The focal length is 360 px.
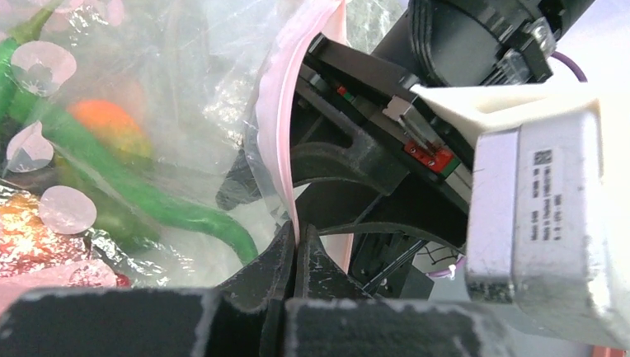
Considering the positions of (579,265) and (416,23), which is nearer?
(579,265)

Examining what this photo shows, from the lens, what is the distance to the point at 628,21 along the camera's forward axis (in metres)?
0.412

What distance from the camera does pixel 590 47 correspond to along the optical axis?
1.494 ft

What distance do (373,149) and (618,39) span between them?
0.491 meters

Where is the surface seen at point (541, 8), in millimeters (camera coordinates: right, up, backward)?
(85, 63, -133)

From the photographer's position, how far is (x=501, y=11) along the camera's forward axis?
124 mm

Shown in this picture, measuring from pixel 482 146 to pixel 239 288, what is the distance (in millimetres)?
67

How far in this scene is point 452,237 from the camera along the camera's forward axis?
0.139m

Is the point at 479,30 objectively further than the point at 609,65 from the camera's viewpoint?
No

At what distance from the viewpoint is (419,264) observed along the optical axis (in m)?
0.420

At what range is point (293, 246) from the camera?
4.41 inches

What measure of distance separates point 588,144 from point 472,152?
3.8 cm

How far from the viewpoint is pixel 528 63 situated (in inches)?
5.13

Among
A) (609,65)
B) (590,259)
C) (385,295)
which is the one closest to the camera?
(590,259)

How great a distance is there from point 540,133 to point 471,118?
0.77 inches

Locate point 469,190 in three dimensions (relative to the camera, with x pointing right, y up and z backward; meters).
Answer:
(0.052, -0.004, -0.119)

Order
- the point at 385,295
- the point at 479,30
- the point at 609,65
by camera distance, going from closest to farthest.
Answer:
1. the point at 479,30
2. the point at 385,295
3. the point at 609,65

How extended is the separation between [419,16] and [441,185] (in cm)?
6.5

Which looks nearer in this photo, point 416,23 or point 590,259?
point 590,259

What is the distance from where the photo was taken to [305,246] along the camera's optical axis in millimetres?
112

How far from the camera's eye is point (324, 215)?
193 mm

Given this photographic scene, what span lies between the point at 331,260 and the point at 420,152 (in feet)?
0.159

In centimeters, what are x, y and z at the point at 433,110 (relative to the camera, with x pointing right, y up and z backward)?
(3.6, 2.0, -10.8)
